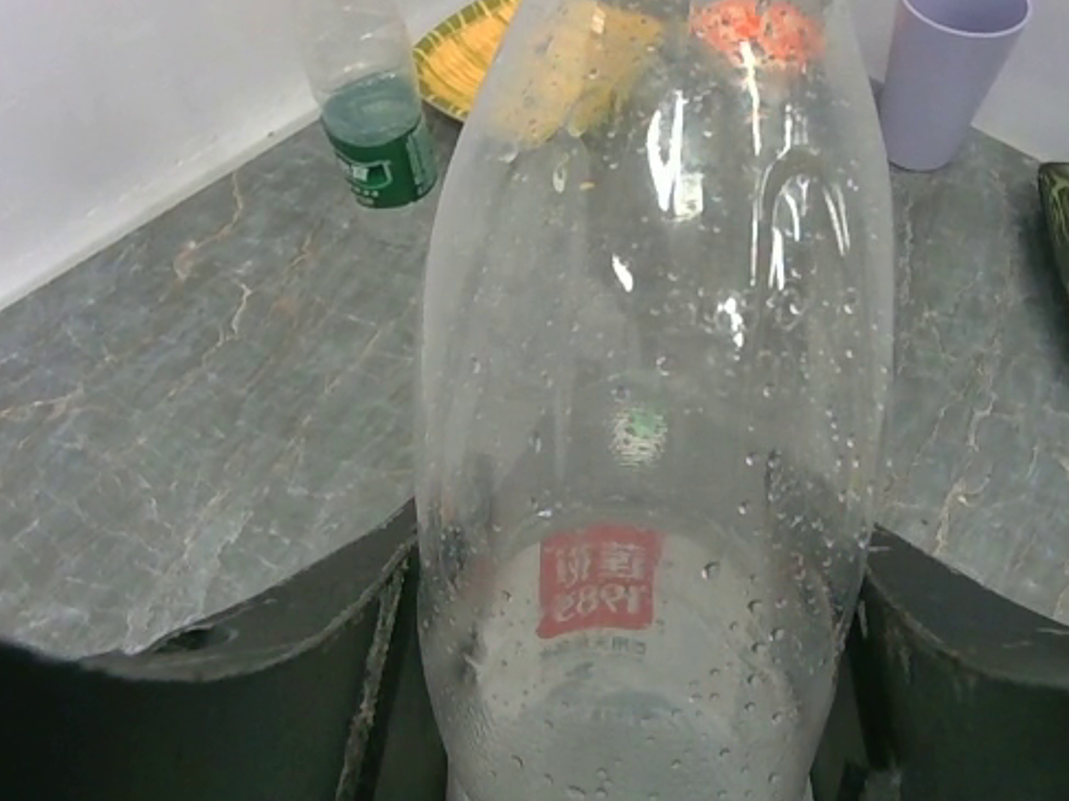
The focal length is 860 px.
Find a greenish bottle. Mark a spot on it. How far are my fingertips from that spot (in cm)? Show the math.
Where the fingertips would meet: pixel (635, 476), depth ~ 14.9 cm
Greenish bottle: pixel (356, 62), depth ~ 47.7 cm
Ahead = object depth - fingertip depth = 47.7 - 14.9 = 32.8 cm
Right of the fingertips ~ -15.9 cm
Down from the fingertips ~ -19.0 cm
Total distance = sqrt(ahead**2 + right**2 + down**2) = sqrt(32.8**2 + (-15.9)**2 + (-19.0)**2) = 41.1 cm
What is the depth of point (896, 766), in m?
0.081
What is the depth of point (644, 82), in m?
0.076
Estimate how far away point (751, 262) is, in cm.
7.7
